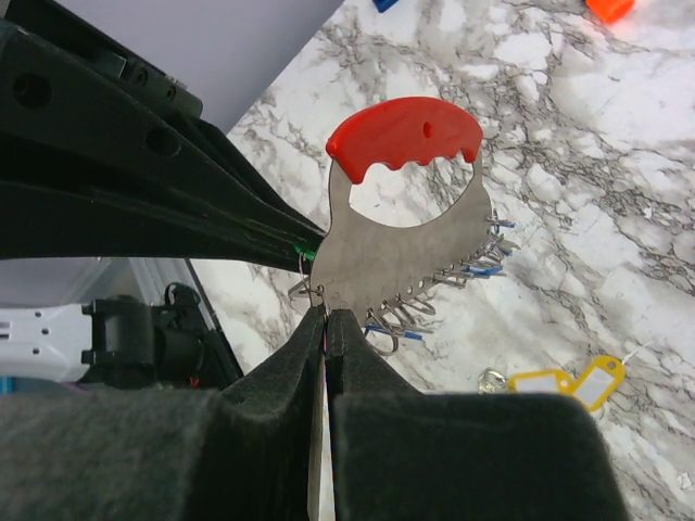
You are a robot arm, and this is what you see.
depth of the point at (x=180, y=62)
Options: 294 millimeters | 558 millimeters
558 millimeters
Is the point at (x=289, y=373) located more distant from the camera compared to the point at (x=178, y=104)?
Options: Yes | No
No
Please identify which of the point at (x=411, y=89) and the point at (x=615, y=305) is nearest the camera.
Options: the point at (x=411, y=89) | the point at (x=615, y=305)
the point at (x=615, y=305)
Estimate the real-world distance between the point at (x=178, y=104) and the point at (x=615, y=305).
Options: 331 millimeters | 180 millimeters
331 millimeters
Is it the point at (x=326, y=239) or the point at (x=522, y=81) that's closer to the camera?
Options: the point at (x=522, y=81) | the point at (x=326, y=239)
the point at (x=326, y=239)
